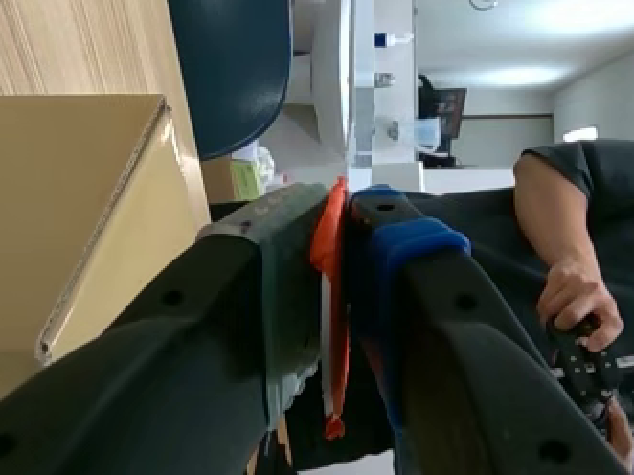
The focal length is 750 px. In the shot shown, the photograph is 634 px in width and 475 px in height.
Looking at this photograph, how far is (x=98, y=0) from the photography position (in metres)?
0.427

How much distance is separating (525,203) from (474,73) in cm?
240.4

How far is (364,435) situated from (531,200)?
37.6cm

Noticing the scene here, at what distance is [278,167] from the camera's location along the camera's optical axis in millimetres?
2691

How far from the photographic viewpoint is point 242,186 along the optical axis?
227.6 centimetres

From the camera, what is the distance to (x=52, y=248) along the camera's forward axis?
0.591ft

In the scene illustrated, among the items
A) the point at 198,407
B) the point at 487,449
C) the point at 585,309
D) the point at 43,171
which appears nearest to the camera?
the point at 487,449

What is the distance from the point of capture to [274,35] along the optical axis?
625 mm

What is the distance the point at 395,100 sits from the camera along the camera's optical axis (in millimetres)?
2707

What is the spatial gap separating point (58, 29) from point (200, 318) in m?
0.335

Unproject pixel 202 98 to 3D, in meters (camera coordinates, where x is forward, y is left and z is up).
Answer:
(0.613, 0.091, 0.112)

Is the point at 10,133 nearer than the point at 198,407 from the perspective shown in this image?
No

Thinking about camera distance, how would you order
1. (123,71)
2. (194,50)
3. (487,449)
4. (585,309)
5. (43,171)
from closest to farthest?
(487,449)
(43,171)
(123,71)
(194,50)
(585,309)

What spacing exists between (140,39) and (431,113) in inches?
98.72

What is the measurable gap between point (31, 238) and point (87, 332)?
1.03 inches

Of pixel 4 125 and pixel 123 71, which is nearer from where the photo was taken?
pixel 4 125

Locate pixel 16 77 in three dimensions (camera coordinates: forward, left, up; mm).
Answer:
(346, 132, 71)

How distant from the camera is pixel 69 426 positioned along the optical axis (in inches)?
2.71

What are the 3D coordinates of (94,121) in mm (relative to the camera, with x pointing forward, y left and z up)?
(220, 62, 33)

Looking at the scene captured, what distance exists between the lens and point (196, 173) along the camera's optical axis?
60.9 cm

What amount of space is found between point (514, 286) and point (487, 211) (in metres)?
0.121

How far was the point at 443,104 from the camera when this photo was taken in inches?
118.15
